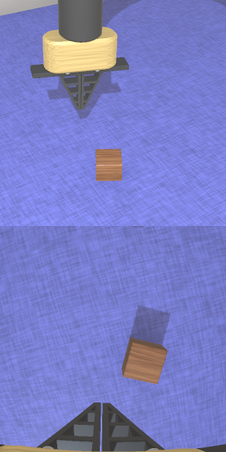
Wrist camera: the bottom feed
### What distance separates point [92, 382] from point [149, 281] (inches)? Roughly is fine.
5 inches.

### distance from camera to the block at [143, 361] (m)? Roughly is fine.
0.21 meters.

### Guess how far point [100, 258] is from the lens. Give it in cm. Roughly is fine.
22 centimeters.

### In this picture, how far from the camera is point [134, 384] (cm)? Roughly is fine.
25 centimeters.

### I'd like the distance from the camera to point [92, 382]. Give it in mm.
244 millimeters.

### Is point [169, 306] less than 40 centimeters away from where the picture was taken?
Yes.

